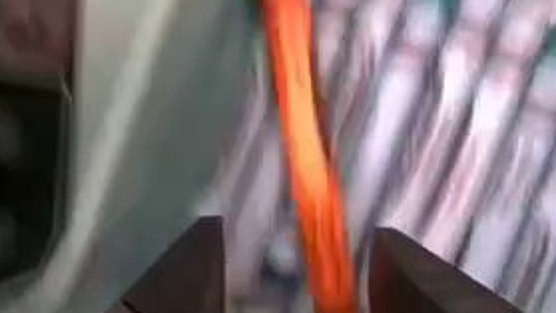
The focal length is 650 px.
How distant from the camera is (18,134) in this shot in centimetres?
11.2

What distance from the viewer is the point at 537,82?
0.119 m

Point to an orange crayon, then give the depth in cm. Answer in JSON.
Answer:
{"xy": [305, 228], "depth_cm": 12.0}

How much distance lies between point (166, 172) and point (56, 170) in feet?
0.073

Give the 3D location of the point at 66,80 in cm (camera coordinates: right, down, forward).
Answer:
(-4.3, -1.5, 12.9)

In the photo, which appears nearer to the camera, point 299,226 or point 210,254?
point 210,254

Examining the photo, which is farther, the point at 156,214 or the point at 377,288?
the point at 156,214

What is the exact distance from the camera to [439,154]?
12.0 cm

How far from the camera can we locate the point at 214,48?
11.8 cm

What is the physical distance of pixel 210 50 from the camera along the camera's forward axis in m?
0.118

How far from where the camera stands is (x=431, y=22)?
12.0 cm

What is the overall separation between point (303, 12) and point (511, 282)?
0.200 feet

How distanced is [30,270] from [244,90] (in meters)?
0.052

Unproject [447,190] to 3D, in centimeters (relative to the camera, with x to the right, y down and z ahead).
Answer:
(3.0, 0.6, 12.0)

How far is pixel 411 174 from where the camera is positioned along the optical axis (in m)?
0.120

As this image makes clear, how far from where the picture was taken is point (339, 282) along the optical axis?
119mm

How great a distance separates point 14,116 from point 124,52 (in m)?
0.029
